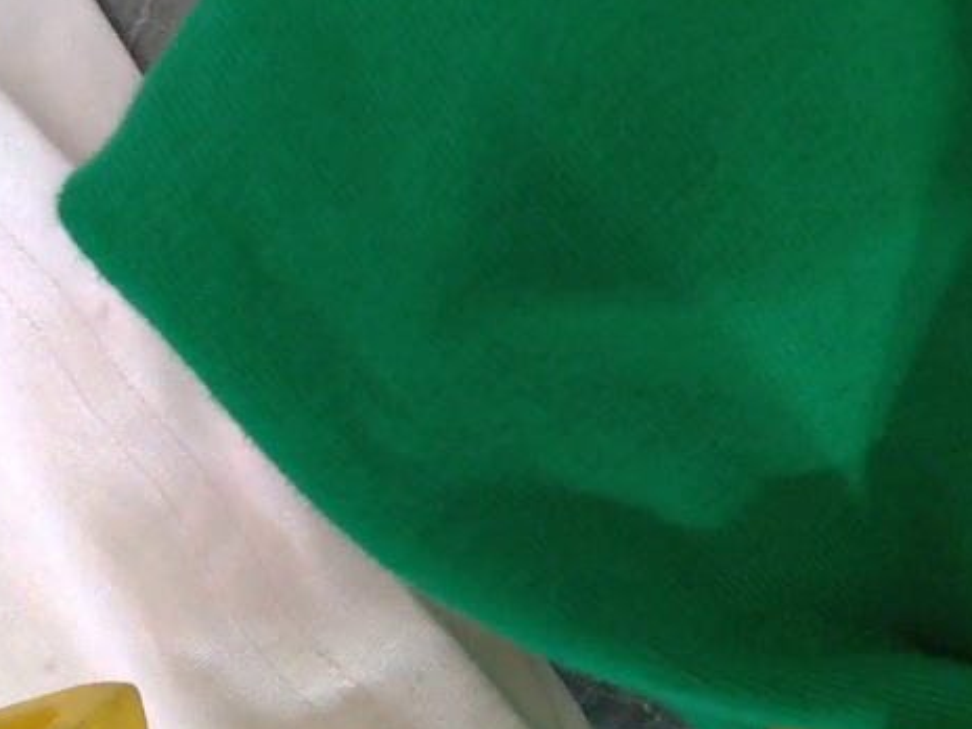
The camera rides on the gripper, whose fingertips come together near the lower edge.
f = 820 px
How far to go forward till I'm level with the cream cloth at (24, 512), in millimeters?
Something like 47 millimeters.
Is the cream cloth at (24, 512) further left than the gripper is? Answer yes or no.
Yes.
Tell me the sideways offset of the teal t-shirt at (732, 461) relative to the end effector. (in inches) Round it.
I'd say 1 inch to the right.
